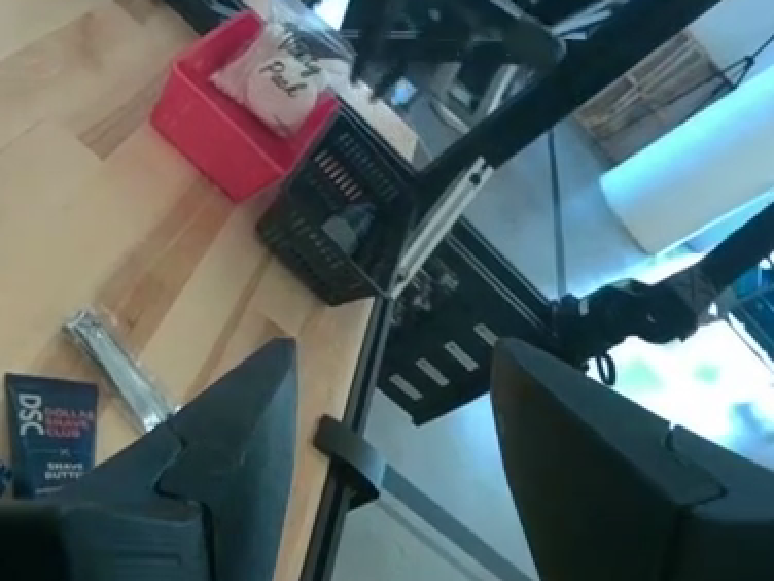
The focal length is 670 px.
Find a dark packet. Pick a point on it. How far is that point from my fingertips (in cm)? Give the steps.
Where the fingertips would meet: pixel (407, 368), depth ≈ 11.0 cm
Dark packet: pixel (50, 402), depth ≈ 31.9 cm
Forward = object depth − fingertip depth = 31.9 − 11.0 = 20.9 cm
Right of the fingertips ≈ -15.2 cm
Down from the fingertips ≈ 5.3 cm
Distance = √(forward² + right² + down²) = √(20.9² + (-15.2)² + 5.3²) = 26.4 cm
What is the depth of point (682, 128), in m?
4.21
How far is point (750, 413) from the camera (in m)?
3.77
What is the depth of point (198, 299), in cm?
42.9
